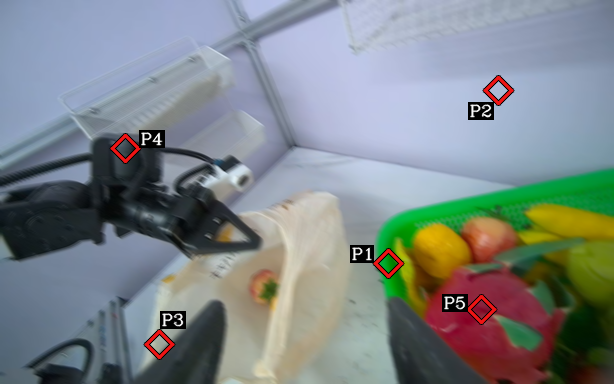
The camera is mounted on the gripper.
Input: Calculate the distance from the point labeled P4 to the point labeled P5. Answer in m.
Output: approximately 0.407 metres
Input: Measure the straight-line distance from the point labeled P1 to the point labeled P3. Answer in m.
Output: approximately 0.290 metres
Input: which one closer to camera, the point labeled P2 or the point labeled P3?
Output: the point labeled P3
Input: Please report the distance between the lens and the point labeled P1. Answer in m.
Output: approximately 0.300 metres
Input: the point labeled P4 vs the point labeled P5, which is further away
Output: the point labeled P4
